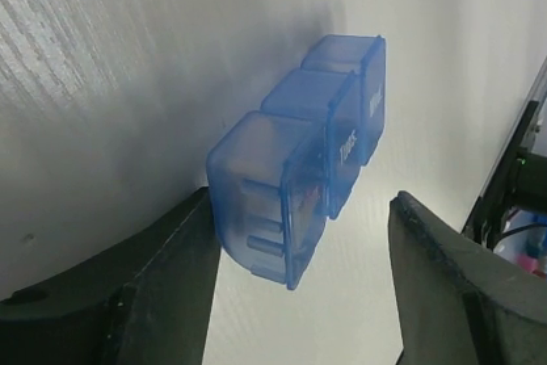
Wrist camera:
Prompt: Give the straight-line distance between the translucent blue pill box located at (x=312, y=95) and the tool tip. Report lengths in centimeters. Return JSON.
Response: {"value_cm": 3.2}

